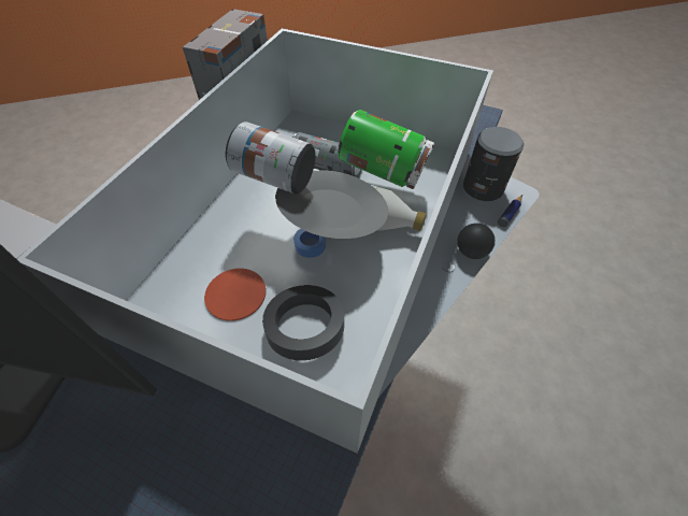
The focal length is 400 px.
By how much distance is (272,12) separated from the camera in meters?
2.498

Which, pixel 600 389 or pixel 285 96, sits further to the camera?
pixel 600 389

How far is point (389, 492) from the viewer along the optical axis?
1.199 metres

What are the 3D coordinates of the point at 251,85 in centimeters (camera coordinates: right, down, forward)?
(-16.7, -30.9, 71.7)

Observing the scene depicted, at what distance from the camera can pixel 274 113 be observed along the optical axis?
0.824 metres

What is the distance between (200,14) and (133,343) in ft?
8.261

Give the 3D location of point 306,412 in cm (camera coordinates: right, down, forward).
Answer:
(-3.9, 16.1, 41.8)

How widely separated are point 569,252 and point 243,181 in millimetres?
1548

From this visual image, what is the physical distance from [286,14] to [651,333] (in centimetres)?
259.1

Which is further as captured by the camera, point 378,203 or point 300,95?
point 300,95

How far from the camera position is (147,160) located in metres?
0.549

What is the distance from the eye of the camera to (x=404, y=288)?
16.03 inches

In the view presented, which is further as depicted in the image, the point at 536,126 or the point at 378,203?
the point at 536,126

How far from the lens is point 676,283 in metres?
1.653

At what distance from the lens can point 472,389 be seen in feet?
4.548

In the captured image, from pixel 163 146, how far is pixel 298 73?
1.204 ft

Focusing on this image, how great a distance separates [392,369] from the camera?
20.93 inches

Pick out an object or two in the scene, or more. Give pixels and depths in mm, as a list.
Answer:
- coaster (234, 295): 594 mm
- ball (476, 241): 601 mm
- plate (334, 205): 604 mm
- can (492, 162): 650 mm
